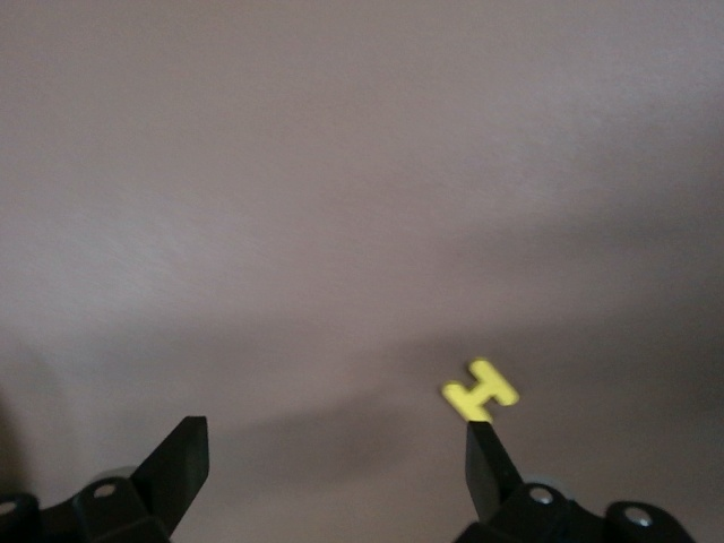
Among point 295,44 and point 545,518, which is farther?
point 295,44

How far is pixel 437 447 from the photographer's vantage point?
0.845 feet

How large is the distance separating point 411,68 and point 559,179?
0.341 ft

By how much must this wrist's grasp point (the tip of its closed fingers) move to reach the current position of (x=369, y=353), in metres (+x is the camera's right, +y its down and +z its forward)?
(0.012, -0.017, 0.092)

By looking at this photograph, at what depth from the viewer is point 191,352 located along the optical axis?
0.261 m

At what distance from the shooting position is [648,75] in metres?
0.240

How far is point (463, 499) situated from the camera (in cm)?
25.9

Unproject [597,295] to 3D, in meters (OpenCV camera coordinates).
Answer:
(0.132, 0.011, 0.248)

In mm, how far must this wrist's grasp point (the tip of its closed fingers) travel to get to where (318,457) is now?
109

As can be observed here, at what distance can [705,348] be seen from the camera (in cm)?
24.7

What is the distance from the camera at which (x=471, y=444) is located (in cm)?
14.2

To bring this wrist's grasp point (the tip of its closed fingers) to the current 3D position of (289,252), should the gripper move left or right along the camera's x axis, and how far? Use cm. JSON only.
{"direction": "left", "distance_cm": 3.4}

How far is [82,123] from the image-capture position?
0.256m

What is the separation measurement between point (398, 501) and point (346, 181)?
0.192m

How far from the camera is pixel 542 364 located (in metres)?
0.252

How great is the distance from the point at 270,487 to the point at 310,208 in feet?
0.554

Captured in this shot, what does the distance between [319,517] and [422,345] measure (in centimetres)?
12.2

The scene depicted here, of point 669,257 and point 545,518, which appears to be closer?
point 545,518

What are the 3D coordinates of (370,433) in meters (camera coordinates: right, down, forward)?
(0.003, 0.093, 0.259)

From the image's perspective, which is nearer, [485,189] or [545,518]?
[545,518]

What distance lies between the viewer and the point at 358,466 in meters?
0.261

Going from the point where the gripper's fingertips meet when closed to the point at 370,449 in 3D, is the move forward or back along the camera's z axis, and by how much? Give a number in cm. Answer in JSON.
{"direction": "forward", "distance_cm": 9.5}

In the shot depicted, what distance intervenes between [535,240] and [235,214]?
173 mm

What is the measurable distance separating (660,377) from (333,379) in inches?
7.41

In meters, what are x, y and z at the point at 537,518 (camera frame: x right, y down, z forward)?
(0.038, 0.054, 0.097)
